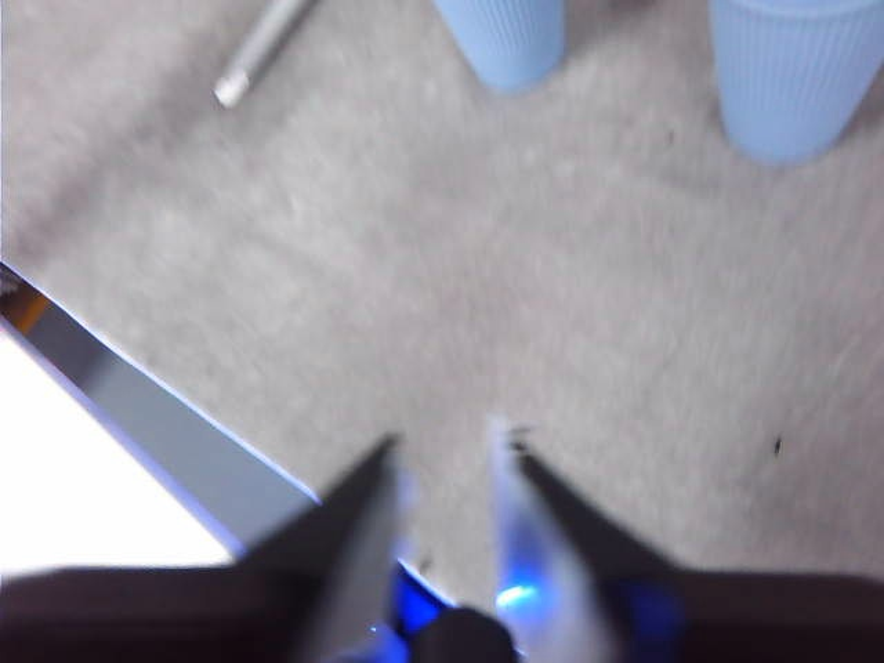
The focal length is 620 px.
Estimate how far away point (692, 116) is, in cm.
33.1
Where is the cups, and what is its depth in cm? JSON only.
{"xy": [503, 40], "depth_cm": 33.4}
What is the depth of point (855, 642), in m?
0.05
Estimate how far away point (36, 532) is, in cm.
37.0
